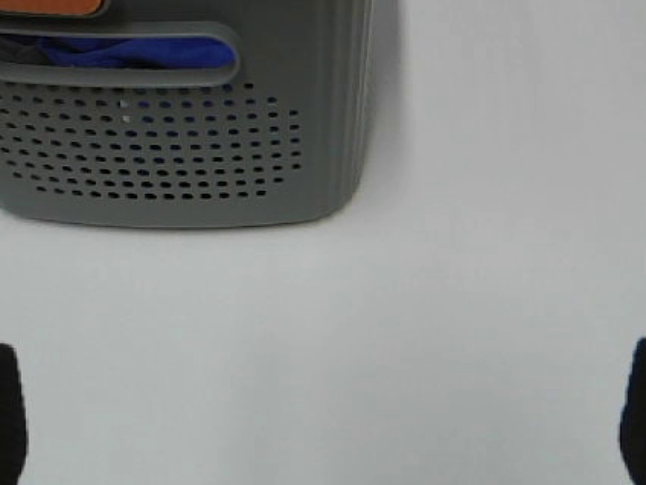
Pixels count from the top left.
[request] Which is at a greater distance from the camera, the surface at (x=605, y=478) or the surface at (x=419, y=266)?
[reply] The surface at (x=419, y=266) is more distant.
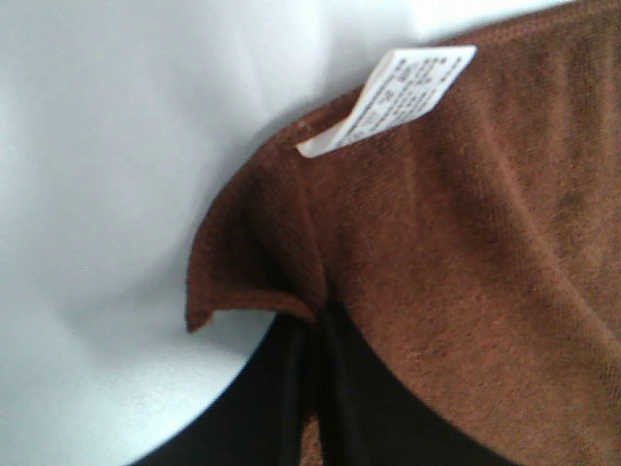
[request] Which is at a greater distance from the camera, the surface at (x=347, y=221) or the surface at (x=84, y=212)?
[reply] The surface at (x=347, y=221) is more distant.
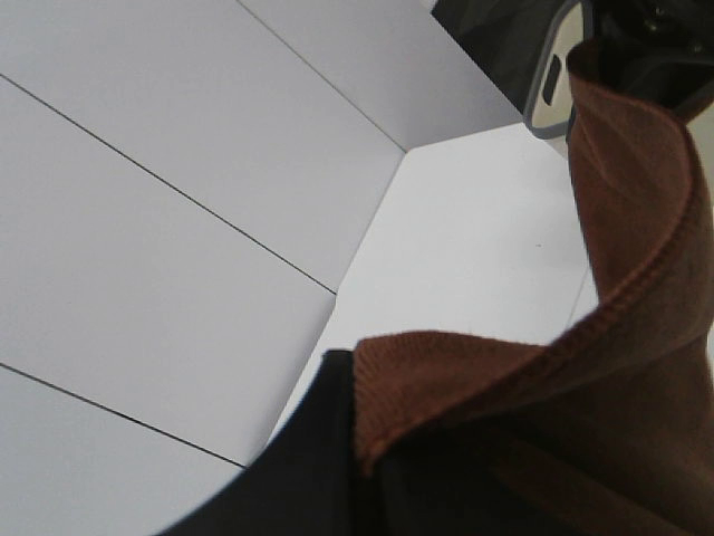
[request] Which is at a greater distance from the camera, the surface at (x=270, y=181) or the surface at (x=102, y=36)?
[reply] The surface at (x=270, y=181) is more distant.
